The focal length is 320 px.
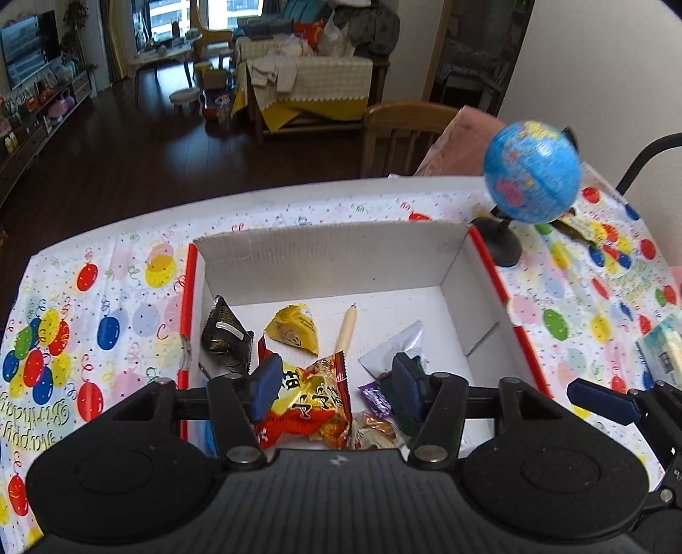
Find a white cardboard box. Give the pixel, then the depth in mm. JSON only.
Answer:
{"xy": [333, 260], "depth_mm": 322}

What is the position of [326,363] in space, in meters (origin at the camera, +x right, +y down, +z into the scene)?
(-0.010, 0.075, 0.294)

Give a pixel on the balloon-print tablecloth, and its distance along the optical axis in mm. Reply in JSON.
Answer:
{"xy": [107, 298], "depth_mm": 332}

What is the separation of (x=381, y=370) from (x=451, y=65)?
3.48 m

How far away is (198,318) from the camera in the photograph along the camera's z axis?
241mm

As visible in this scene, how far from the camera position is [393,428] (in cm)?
27.4

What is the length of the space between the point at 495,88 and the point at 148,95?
11.480 feet

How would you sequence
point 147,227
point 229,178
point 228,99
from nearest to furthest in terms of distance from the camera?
point 147,227
point 229,178
point 228,99

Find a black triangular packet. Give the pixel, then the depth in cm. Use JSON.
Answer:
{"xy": [224, 333], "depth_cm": 26.8}

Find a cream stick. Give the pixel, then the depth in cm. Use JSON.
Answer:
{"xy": [348, 330], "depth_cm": 34.2}

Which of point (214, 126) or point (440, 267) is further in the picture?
point (214, 126)

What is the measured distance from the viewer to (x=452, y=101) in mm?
2769

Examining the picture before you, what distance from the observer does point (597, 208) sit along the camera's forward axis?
0.50 m

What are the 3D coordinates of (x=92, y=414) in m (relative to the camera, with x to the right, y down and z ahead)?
(-0.267, 0.141, 0.249)

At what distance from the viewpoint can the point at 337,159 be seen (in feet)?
6.00

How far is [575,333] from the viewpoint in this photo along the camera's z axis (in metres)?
0.37

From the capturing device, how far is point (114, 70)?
8.752ft

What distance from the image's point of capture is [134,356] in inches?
11.70

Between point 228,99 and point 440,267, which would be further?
point 228,99

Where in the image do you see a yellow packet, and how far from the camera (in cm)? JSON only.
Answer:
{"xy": [294, 328], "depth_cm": 30.6}

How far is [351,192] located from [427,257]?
20.0 cm

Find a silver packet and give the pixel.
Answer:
(397, 347)

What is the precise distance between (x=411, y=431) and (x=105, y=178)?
2279mm
